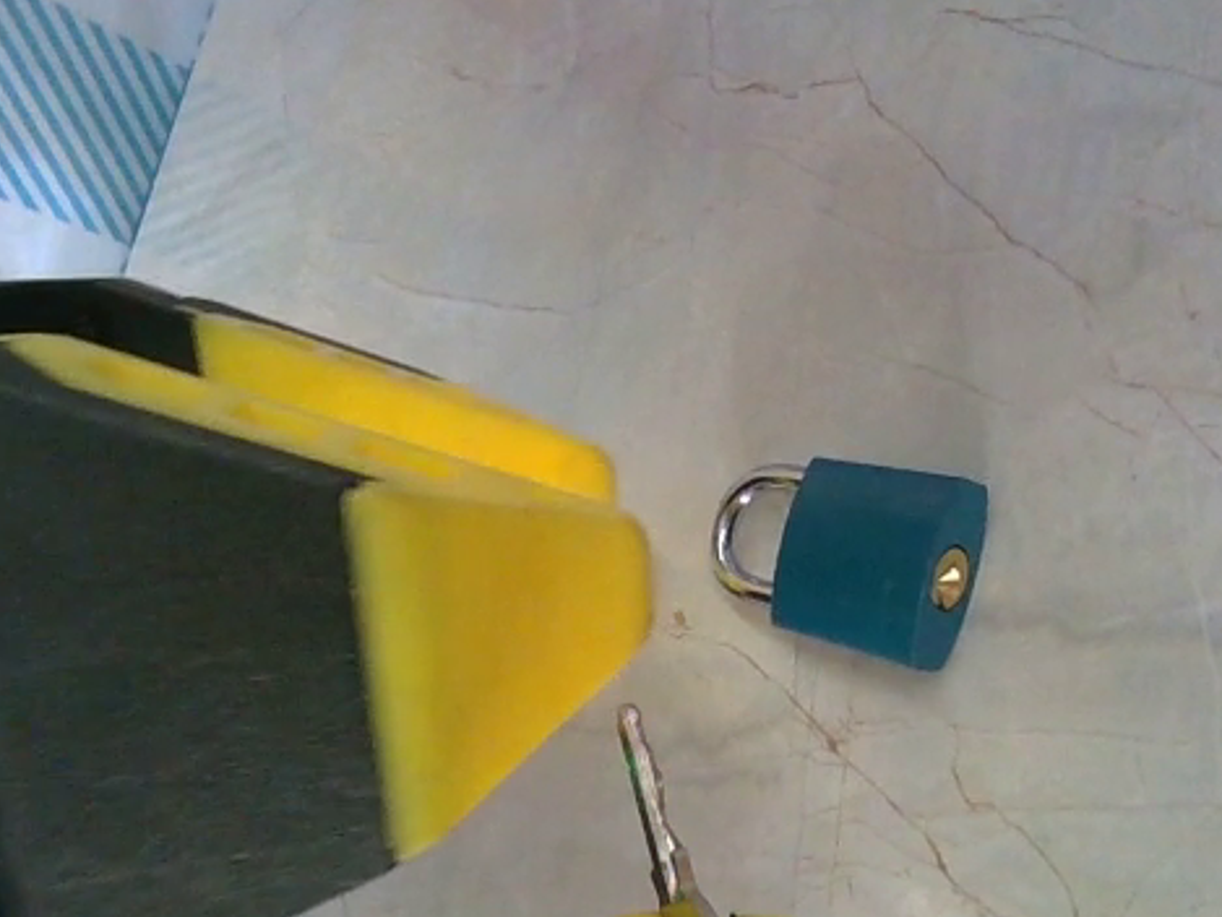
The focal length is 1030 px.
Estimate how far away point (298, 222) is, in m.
0.310
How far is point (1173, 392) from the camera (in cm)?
11.8
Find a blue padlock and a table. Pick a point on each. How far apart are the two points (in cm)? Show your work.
Blue padlock: at (879, 566), depth ≈ 12.9 cm
Table: at (1220, 282), depth ≈ 11.6 cm
Offset in the image plane ≈ 4.9 cm
Depth offset = 12.9 − 11.6 = 1.3 cm
Total distance = √(offset in the image plane² + depth offset²) = √(4.9² + 1.3²) = 5.1 cm
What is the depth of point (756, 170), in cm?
17.2
